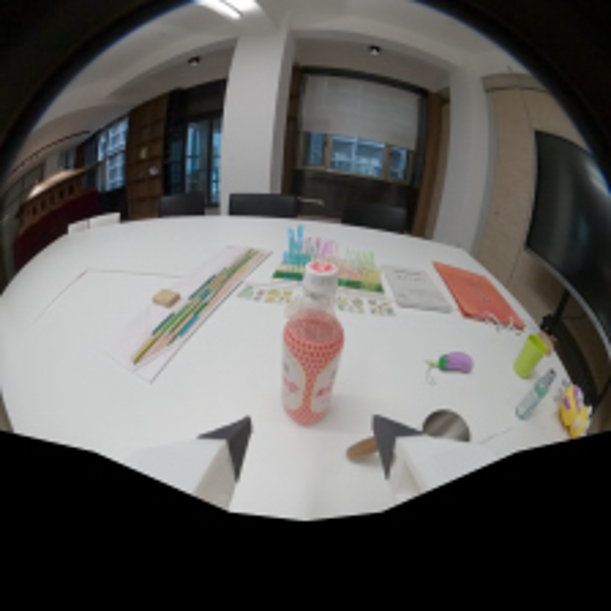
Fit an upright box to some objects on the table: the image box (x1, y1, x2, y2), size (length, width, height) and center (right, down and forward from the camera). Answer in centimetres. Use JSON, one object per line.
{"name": "pink drink bottle", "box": [284, 262, 344, 426], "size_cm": [5.5, 3.9, 22.1], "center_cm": [0.5, 7.0, 25.1]}

